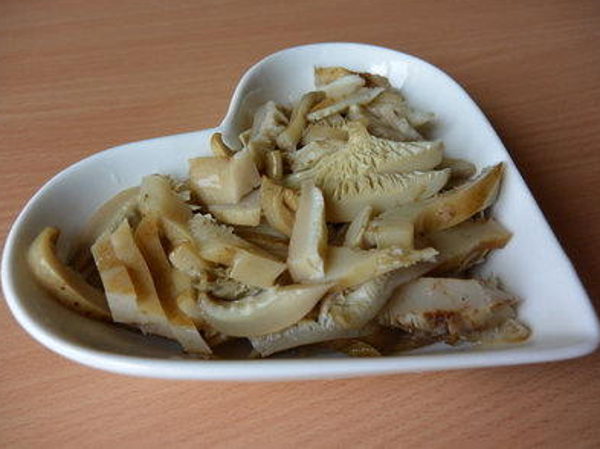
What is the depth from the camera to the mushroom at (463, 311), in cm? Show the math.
Edge pixels: (378, 321), (527, 327)
Real span across the view ≈ 5.3 cm
Apparent span = √((527 - 378)² + (327 - 321)²) = 149 px
Focal length ≈ 550 px
Depth = focal length · real span / apparent span = 550 · 5.3 / 149 = 19.6 cm
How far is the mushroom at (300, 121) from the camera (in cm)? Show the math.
Edge pixels: (316, 91), (282, 149)
Real span across the view ≈ 3.2 cm
Apparent span = √((316 - 282)² + (149 - 91)²) = 67 px
Depth = focal length · real span / apparent span = 550 · 3.2 / 67 = 26.3 cm
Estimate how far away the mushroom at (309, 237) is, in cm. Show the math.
Edge pixels: (311, 181), (298, 282)
Real span across the view ≈ 4.0 cm
Apparent span = √((311 - 298)² + (282 - 181)²) = 102 px
Depth = focal length · real span / apparent span = 550 · 4.0 / 102 = 21.6 cm
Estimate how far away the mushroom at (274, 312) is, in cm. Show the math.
Edge pixels: (198, 296), (333, 285)
Real span across the view ≈ 4.6 cm
Apparent span = √((333 - 198)² + (296 - 285)²) = 135 px
Depth = focal length · real span / apparent span = 550 · 4.6 / 135 = 18.7 cm
